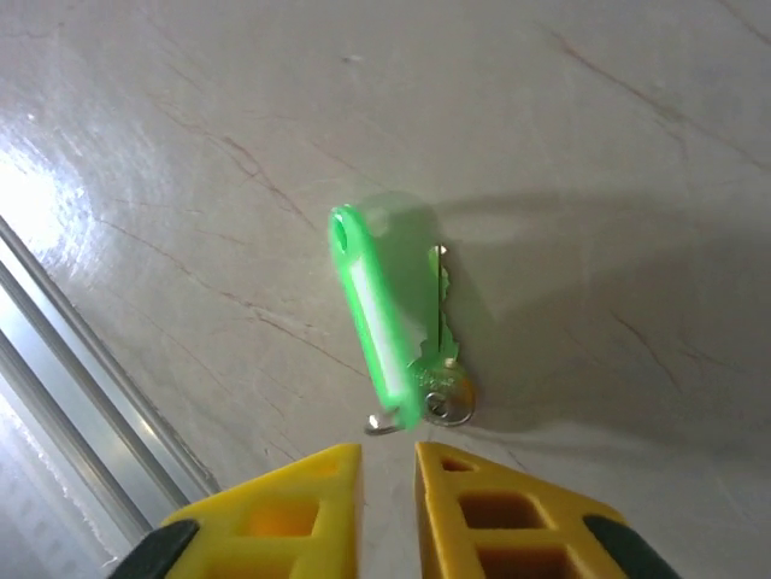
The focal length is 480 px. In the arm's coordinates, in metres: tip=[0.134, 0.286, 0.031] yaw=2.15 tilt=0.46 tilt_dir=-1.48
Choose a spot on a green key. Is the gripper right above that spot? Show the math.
Green key: pixel (383, 316)
Where the gripper would land: (411, 436)
Gap right in the picture: about -0.006 m
Gap up in the picture: about 0.027 m
Picture right, in the arm's axes = (cos(yaw), sin(yaw)) = (cos(2.15), sin(2.15)) = (-0.547, 0.837)
Picture up, in the arm's axes = (-sin(yaw), cos(yaw)) = (-0.837, -0.547)
Move = gap right * picture right + gap up * picture up = -0.006 * (-0.547, 0.837) + 0.027 * (-0.837, -0.547) = (-0.019, -0.020) m
New position = tip + move = (0.134, 0.286) + (-0.019, -0.020) = (0.115, 0.266) m
Length of the move = sqrt((-0.019)^2 + (-0.020)^2) = 0.028 m
Lined up (within 0.02 m)? 0.028 >= 0.02, so no
